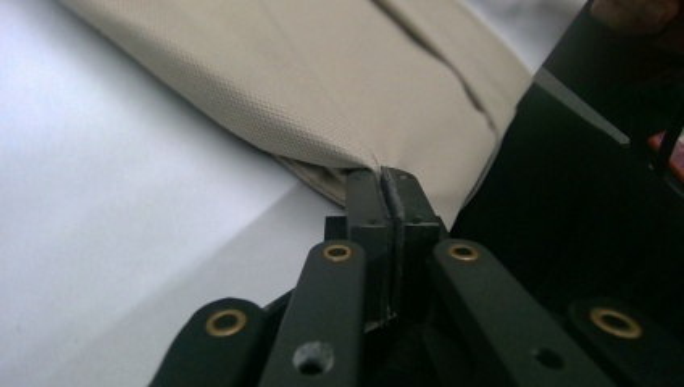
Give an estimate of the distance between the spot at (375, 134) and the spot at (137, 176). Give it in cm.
8.4
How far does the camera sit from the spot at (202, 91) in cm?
11.2
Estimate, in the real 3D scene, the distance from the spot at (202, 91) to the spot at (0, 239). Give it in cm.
6.6
